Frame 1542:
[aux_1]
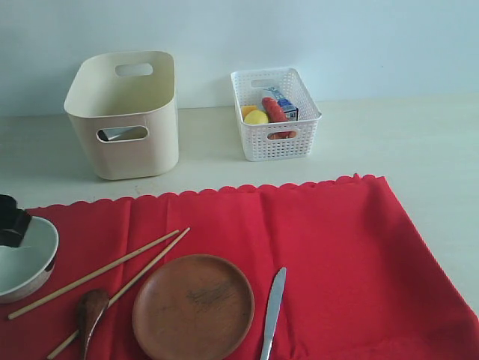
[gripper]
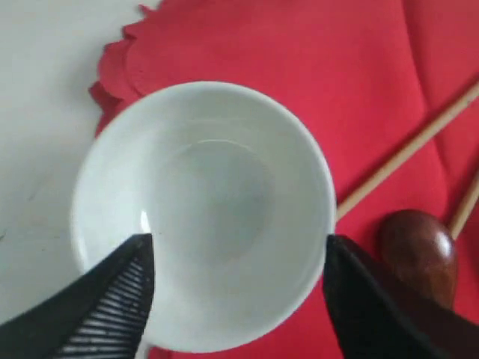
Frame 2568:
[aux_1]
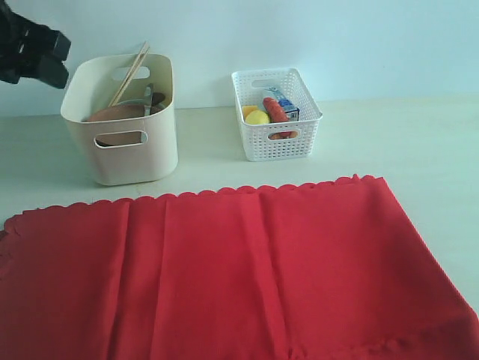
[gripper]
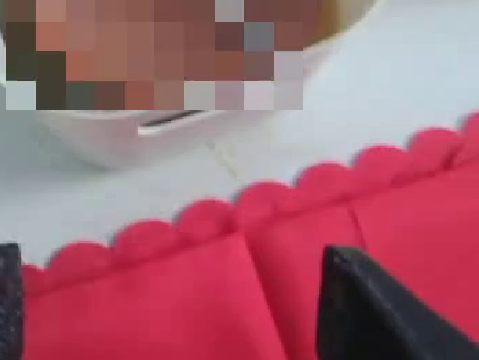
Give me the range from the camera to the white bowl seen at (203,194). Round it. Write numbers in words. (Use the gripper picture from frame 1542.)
nine inches
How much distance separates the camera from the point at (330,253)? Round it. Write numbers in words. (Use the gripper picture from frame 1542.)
four inches
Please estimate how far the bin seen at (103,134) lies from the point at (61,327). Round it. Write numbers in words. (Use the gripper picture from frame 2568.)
five inches
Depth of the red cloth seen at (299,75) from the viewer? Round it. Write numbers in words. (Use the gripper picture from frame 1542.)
nine inches
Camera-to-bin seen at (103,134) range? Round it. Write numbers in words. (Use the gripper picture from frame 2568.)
eleven inches
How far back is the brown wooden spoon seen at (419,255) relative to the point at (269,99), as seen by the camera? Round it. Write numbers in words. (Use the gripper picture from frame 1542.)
one inch
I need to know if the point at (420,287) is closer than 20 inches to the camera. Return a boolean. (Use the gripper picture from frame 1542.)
true
